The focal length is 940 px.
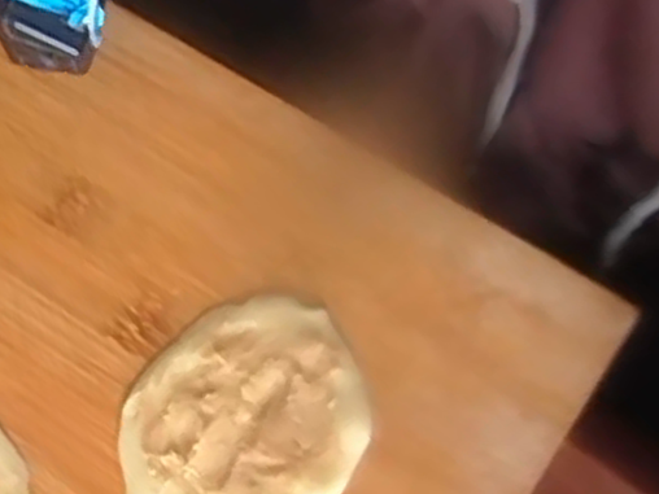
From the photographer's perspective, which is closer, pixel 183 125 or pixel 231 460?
pixel 231 460

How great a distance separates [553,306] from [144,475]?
148 millimetres

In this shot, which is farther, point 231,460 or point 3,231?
point 3,231

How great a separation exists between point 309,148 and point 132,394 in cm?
10.7

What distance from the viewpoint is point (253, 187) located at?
33.8 centimetres

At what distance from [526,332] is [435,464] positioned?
0.182 feet

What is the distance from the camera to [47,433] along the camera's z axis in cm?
31.6

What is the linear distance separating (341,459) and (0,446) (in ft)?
0.375

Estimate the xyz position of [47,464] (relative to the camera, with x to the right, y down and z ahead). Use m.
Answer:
(-0.094, 0.073, 0.313)

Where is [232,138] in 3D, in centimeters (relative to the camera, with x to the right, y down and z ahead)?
(-3.5, -3.9, 34.4)

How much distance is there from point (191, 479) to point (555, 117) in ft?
0.589

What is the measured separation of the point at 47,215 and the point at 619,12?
0.204m

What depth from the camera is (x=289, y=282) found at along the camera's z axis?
1.072 feet

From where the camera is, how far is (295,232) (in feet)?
1.091

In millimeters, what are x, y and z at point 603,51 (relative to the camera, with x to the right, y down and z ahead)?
(81, -58, 279)

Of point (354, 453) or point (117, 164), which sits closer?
point (354, 453)

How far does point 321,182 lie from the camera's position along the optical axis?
0.337 meters

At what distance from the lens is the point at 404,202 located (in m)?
0.334

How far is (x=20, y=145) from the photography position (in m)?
0.347

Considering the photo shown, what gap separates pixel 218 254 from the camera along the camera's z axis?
1.087ft

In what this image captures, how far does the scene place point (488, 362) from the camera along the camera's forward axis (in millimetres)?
317
